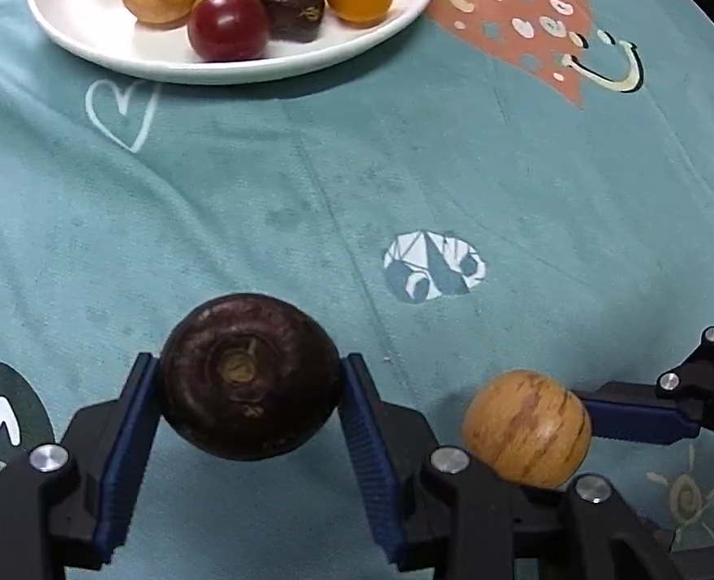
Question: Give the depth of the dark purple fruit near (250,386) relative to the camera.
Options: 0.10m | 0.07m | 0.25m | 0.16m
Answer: 0.10m

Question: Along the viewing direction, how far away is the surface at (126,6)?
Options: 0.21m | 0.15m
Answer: 0.21m

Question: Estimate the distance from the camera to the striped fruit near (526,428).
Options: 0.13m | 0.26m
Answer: 0.13m

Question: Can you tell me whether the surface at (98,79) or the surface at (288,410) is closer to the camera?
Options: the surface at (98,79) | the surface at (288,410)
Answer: the surface at (288,410)

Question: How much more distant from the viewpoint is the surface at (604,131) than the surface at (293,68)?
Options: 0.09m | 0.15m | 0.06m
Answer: 0.06m

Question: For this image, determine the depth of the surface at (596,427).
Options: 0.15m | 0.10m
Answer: 0.15m

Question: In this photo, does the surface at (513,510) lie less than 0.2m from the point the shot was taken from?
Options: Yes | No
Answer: Yes

